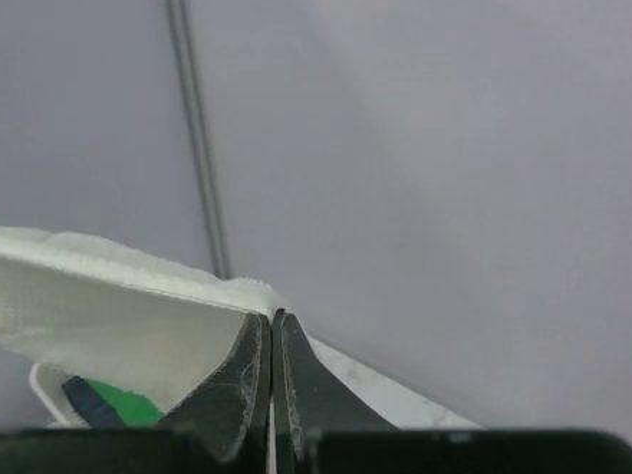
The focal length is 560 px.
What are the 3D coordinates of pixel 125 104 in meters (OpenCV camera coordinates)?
(-0.307, -0.214, 0.891)

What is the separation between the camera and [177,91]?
3.141 feet

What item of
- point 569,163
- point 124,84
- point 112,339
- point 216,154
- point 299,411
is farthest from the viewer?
point 216,154

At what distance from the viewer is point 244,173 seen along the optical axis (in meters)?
0.996

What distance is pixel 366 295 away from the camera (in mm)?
919

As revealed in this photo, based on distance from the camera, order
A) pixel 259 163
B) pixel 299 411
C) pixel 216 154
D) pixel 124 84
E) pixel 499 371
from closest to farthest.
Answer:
pixel 299 411, pixel 499 371, pixel 124 84, pixel 259 163, pixel 216 154

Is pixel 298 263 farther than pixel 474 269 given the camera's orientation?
Yes

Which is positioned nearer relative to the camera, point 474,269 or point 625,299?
point 625,299

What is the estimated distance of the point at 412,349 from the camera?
0.902 metres

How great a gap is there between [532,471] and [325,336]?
1024 mm

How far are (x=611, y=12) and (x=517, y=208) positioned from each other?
229 millimetres

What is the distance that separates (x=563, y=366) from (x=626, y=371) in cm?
7.4

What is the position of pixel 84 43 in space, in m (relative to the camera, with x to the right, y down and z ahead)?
(-0.340, -0.283, 0.806)

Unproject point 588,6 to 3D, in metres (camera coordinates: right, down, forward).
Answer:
(0.252, -0.214, 0.537)

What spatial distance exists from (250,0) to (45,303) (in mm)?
692

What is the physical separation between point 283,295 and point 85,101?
0.492 m

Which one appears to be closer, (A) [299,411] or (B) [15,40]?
(A) [299,411]

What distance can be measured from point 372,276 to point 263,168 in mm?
259

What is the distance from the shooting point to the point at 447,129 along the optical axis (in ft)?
2.272

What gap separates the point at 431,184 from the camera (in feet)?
2.435

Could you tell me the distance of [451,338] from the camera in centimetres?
83.4

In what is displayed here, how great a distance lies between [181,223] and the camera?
3.476 feet

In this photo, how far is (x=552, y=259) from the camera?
0.674m
